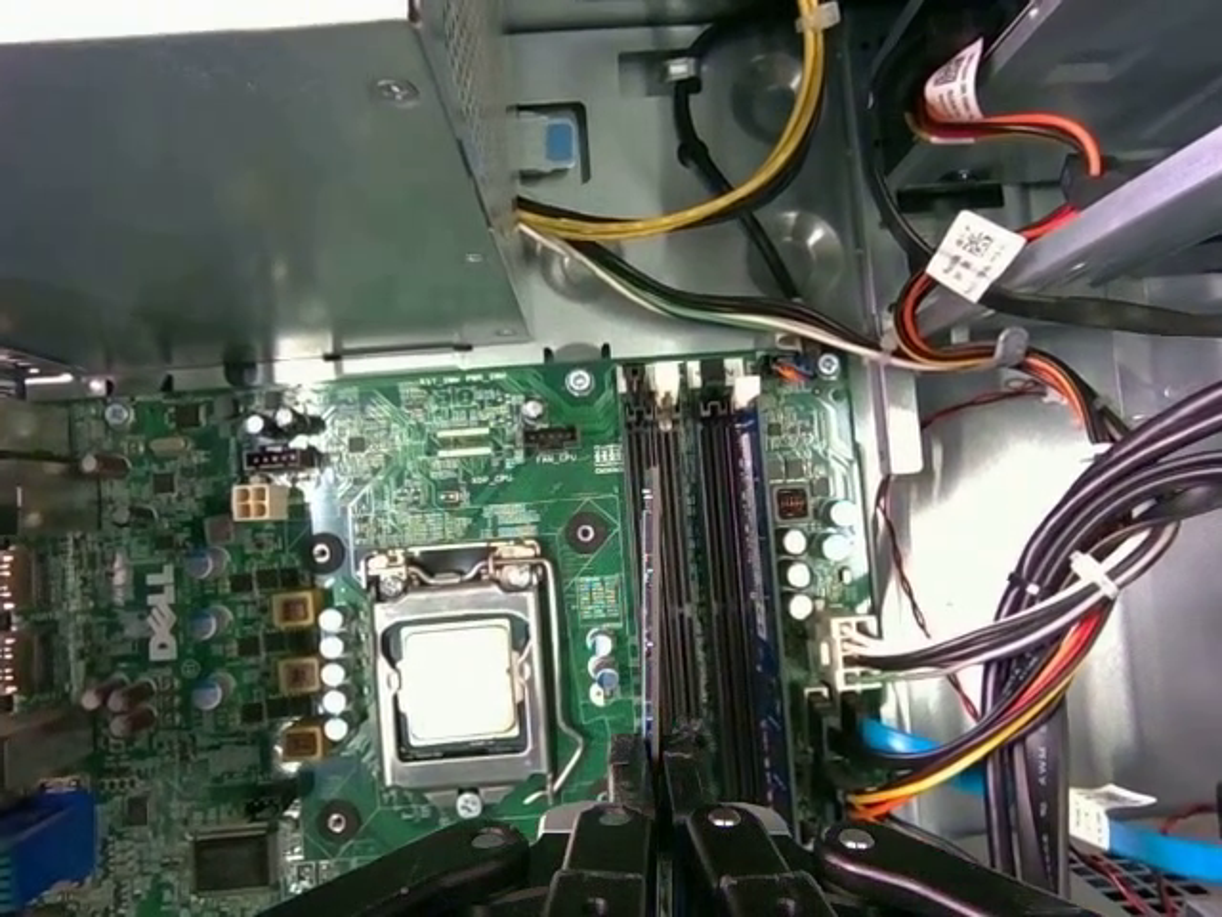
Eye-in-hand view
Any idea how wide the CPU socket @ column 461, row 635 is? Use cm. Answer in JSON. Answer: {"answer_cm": 4.6}
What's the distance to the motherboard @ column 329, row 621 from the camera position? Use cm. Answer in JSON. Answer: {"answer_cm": 20.7}
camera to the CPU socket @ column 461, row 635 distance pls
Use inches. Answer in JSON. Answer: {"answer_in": 8.2}
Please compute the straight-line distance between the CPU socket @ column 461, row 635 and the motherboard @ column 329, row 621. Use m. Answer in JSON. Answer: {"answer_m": 0.036}
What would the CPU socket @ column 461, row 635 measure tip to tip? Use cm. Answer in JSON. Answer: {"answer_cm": 6.5}
